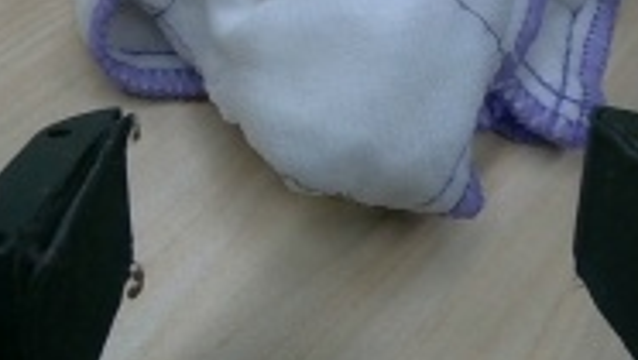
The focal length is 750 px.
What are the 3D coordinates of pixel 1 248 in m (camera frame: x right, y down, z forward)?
(-0.028, 0.006, 0.067)

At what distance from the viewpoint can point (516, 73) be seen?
0.160 m

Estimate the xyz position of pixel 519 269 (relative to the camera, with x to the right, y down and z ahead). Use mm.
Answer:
(41, 18, 156)

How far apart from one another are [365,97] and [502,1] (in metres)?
0.036

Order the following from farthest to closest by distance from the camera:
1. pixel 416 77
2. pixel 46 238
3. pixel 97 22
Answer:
pixel 97 22, pixel 416 77, pixel 46 238

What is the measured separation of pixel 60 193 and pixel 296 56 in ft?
0.212

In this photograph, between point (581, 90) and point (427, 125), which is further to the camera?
point (581, 90)

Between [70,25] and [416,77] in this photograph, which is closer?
[416,77]

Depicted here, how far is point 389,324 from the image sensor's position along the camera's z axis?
0.480 feet

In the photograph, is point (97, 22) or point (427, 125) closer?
point (427, 125)

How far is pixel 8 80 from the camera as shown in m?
0.159

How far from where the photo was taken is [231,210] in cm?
15.3

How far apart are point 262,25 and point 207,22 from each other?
1.6 cm

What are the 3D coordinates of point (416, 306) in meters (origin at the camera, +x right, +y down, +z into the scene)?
(0.019, 0.024, 0.149)

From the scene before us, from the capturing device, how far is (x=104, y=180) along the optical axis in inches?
3.45

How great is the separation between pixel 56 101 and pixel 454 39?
0.280ft

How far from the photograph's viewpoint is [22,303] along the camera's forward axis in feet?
0.220

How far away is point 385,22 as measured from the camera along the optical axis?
0.130 metres

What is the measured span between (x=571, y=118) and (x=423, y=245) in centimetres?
4.4

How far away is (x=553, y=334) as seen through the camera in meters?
0.151

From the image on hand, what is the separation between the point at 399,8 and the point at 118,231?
66 millimetres

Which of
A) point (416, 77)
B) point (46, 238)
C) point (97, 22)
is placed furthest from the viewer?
point (97, 22)

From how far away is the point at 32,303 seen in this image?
6.8cm
